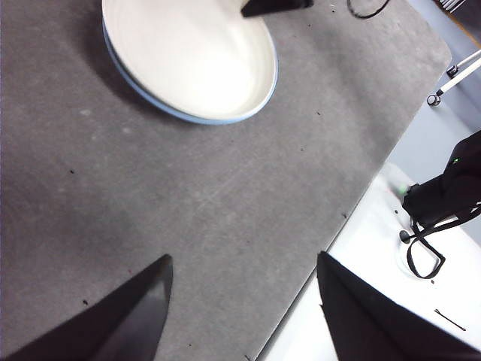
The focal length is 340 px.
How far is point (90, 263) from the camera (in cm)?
30.5
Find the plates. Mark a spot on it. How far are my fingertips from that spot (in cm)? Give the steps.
Where the fingertips would meet: at (248, 262), depth ≈ 12.3 cm
Plates: at (192, 53), depth ≈ 42.7 cm
Ahead = object depth − fingertip depth = 42.7 − 12.3 = 30.4 cm
Right of the fingertips ≈ -6.8 cm
Down from the fingertips ≈ -18.9 cm
Straight-line distance = √(ahead² + right² + down²) = √(30.4² + (-6.8)² + (-18.9)²) = 36.4 cm
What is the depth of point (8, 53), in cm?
35.0
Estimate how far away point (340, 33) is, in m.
0.634
